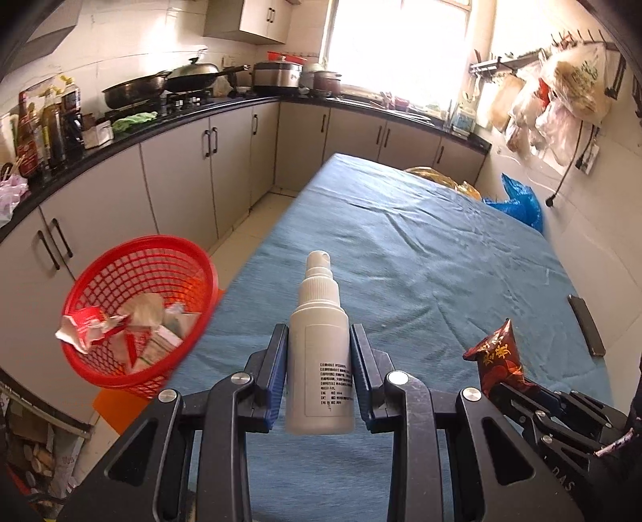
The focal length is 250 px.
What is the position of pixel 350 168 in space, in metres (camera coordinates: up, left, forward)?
(0.232, -0.073, 0.541)

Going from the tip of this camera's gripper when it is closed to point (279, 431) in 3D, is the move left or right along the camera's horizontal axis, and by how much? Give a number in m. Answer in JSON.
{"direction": "left", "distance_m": 0.028}

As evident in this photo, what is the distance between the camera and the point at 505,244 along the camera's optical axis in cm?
42.2

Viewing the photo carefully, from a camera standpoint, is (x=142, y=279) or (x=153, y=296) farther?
(x=142, y=279)

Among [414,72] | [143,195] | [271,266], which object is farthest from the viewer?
[414,72]

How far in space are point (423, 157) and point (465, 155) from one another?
29.7 cm

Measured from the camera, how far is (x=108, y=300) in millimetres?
246

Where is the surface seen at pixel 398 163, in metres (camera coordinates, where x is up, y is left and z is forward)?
(0.683, -0.519, 1.458)

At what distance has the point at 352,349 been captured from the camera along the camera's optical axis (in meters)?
0.105

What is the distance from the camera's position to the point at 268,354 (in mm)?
93

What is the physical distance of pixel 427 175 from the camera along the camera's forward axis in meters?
0.970

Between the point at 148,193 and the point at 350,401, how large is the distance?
0.905 metres

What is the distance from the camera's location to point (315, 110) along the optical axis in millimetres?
1378

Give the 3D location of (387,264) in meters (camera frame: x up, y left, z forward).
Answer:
(0.003, -0.085, 0.304)

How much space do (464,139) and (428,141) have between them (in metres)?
0.247

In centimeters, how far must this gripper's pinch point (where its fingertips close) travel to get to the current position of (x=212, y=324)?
12.2

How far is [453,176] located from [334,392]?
1.708 m

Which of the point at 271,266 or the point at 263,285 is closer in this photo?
the point at 263,285

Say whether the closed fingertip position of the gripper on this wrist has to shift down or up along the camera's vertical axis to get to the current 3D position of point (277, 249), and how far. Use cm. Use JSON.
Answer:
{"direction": "up", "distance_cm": 5.6}

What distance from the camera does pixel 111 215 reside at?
54.6 centimetres

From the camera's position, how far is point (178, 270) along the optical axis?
290 mm

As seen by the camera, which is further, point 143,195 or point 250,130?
point 250,130

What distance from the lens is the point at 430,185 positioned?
565mm

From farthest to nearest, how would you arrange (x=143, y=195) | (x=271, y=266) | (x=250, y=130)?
1. (x=250, y=130)
2. (x=143, y=195)
3. (x=271, y=266)

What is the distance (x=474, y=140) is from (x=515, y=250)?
1501 millimetres

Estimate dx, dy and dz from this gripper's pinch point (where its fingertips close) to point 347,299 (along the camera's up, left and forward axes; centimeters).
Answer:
(0.2, -2.9, 12.2)

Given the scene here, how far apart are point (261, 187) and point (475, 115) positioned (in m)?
1.736
